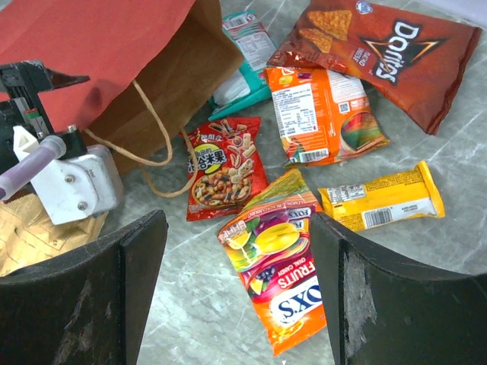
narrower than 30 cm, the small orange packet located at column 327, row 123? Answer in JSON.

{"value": true}

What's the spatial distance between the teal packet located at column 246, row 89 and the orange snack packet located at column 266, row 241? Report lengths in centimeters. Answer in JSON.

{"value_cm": 20.0}

